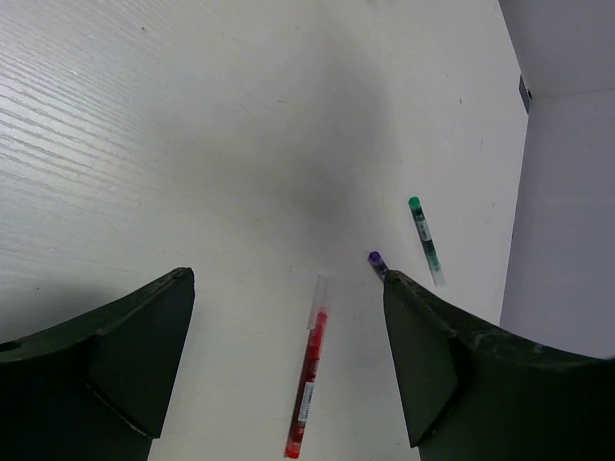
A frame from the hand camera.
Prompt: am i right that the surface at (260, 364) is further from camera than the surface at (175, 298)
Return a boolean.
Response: true

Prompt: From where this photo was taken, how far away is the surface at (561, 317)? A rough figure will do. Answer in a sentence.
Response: The depth of the surface at (561, 317) is 75 cm.

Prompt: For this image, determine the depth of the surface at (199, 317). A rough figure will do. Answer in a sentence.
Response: The estimated depth of the surface at (199, 317) from the camera is 23 cm.

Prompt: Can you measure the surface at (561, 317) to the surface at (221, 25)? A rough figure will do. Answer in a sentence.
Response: Measured point to point, the surface at (561, 317) and the surface at (221, 25) are 80 cm apart.

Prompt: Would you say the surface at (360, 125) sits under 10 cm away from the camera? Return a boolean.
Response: false

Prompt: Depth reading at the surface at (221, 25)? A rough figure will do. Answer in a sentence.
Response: The surface at (221, 25) lies at roughly 23 cm from the camera.

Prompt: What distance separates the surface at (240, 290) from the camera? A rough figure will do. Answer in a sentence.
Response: The surface at (240, 290) is at a depth of 25 cm.

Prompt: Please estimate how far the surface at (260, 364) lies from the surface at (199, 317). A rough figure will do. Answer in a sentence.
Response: Measured in 3D, the distance from the surface at (260, 364) to the surface at (199, 317) is 7 cm.

